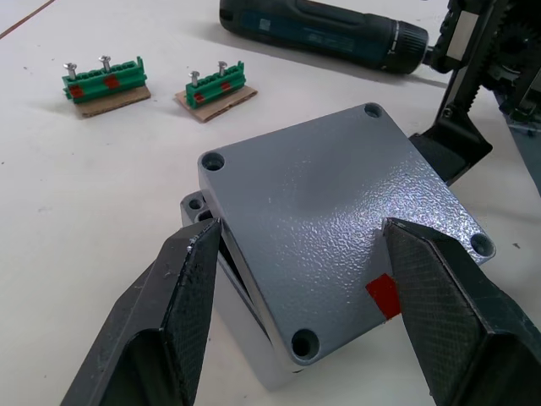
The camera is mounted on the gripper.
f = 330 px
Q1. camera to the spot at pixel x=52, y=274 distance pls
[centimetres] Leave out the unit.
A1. 14.4

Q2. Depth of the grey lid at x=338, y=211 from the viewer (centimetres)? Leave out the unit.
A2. 11.0

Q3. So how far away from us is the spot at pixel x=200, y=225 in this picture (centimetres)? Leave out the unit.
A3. 9.5

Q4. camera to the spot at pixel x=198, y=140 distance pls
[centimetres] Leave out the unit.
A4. 20.5

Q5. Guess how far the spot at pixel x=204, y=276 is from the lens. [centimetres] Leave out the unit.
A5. 8.3

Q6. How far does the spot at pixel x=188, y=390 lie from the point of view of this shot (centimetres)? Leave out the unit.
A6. 6.9

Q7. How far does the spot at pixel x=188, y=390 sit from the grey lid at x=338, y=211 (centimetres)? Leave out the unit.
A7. 6.7

